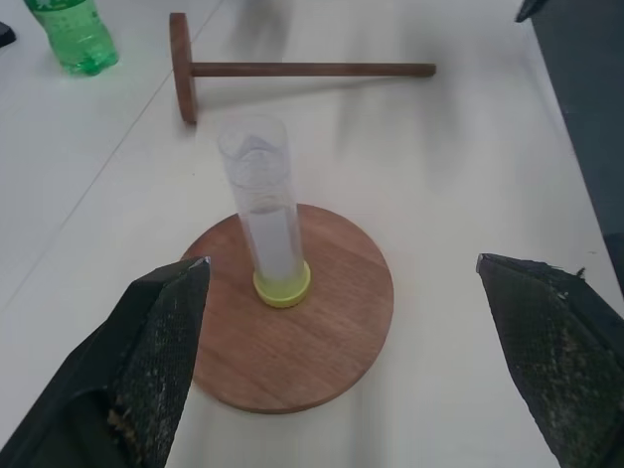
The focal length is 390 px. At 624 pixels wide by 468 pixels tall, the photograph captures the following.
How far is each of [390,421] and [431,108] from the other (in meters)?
0.27

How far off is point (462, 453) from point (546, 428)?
144mm

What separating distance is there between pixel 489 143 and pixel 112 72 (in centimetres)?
39.9

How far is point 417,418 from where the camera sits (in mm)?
205

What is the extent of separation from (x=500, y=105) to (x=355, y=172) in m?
0.16

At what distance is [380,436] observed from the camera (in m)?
0.20

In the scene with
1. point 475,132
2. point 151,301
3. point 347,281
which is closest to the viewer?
point 151,301

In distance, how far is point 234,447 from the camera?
204 mm

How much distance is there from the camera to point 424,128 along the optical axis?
1.124 ft

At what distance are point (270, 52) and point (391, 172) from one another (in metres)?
0.23

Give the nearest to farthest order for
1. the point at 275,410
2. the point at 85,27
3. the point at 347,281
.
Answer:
the point at 275,410 < the point at 347,281 < the point at 85,27

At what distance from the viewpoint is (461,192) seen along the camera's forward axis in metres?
0.29

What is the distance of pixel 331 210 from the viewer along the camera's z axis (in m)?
0.29

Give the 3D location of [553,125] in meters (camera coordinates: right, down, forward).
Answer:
(0.212, -0.095, 0.338)

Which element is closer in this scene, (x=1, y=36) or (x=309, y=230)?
(x=309, y=230)

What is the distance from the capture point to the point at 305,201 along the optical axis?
0.30 m

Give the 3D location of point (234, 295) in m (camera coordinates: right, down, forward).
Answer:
(-0.048, 0.038, 0.242)

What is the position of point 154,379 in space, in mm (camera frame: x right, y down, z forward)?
(-27, 25, 67)

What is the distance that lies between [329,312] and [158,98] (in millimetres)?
298

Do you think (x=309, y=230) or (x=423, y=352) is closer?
(x=423, y=352)

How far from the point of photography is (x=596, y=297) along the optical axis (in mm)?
68

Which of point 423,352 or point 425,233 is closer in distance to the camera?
point 423,352

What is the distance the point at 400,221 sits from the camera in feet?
0.93
